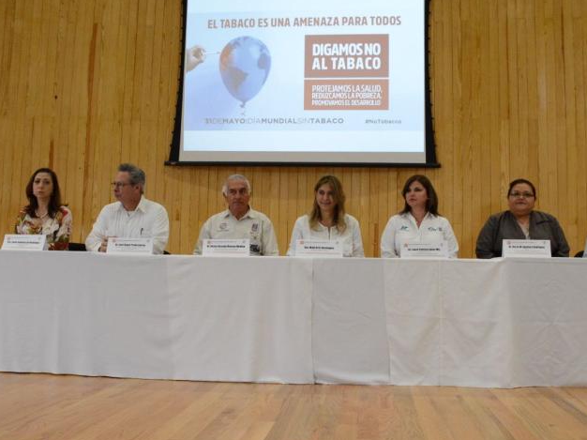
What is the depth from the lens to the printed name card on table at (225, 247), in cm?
255.9
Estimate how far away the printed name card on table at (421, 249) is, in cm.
250.0
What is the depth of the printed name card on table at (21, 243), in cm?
259.4
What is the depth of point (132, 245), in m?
2.570
